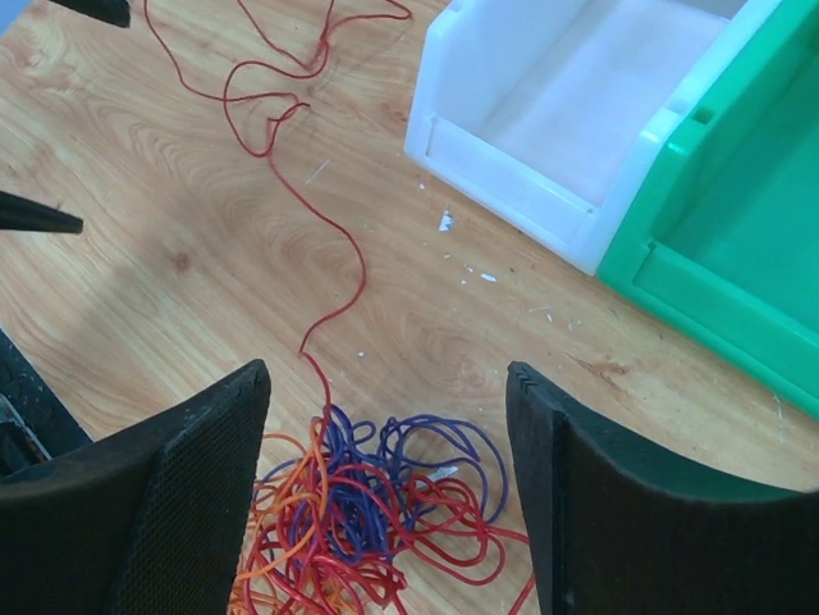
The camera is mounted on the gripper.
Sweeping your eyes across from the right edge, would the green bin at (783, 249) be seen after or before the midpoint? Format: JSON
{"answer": "before"}
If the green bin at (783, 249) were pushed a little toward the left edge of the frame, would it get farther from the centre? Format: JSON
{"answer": "no"}
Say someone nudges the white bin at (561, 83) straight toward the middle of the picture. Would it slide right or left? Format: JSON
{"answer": "left"}
